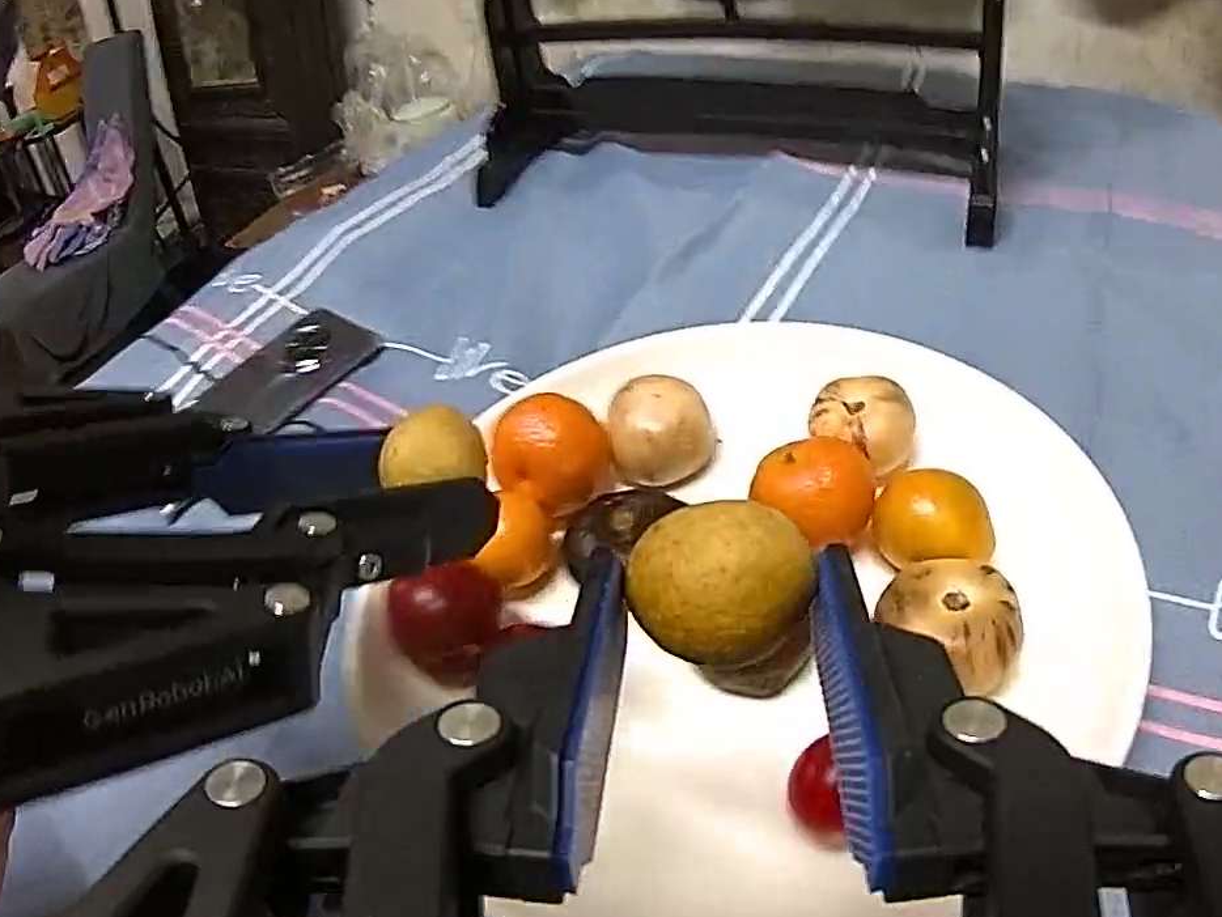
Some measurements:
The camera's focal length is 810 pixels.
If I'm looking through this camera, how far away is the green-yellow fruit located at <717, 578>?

105 millimeters

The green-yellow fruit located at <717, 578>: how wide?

27 millimeters

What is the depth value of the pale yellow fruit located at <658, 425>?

297 millimeters

